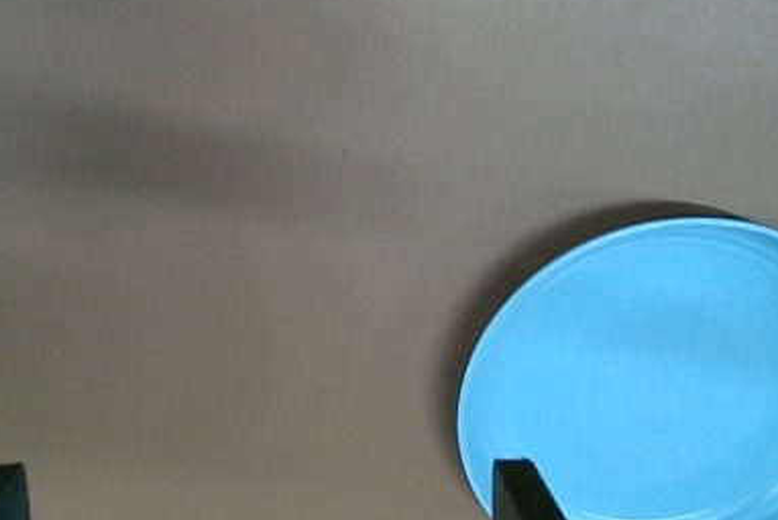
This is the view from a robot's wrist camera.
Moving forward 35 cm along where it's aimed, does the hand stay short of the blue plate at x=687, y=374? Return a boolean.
False
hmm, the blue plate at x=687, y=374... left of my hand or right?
In this image, the blue plate at x=687, y=374 sits on the gripper's right.
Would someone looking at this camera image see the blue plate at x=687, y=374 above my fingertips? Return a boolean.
True.
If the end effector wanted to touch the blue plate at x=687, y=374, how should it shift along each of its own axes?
The fingertips will meet the blue plate at x=687, y=374 after a gripper-frame move of 19.3 cm to the right, 5.6 cm down and 20.7 cm forward.
